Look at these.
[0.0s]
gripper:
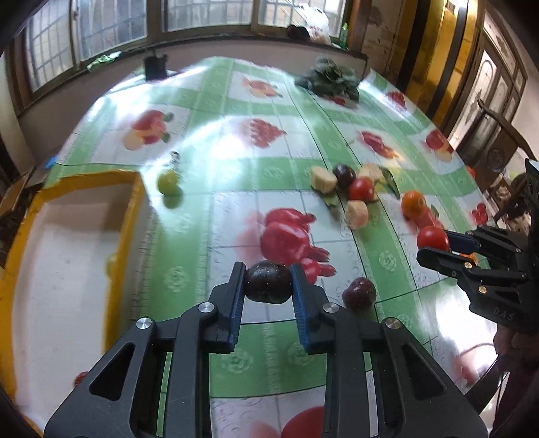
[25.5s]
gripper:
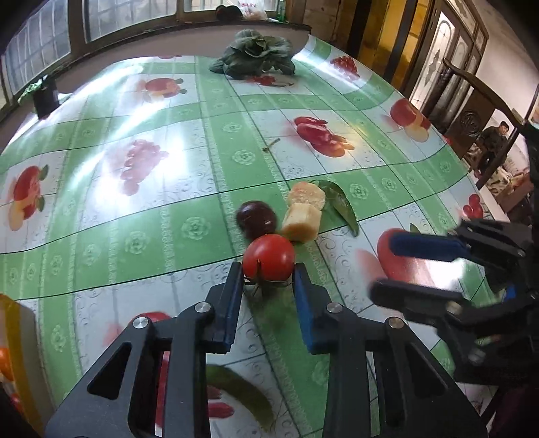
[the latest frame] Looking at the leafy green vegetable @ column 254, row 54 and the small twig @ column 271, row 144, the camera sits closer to the small twig.
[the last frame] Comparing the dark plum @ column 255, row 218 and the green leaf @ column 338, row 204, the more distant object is the green leaf.
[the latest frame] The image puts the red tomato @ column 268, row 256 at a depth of 11.0cm.
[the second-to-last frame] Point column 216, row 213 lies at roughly 20.2cm from the camera.
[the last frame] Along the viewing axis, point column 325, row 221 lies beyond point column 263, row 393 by 7.4cm.
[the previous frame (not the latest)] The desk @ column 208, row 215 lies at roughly 20.1cm from the camera.
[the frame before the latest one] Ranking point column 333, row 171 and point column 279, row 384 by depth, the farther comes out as point column 333, row 171.
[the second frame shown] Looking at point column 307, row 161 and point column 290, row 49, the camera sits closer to point column 307, row 161.
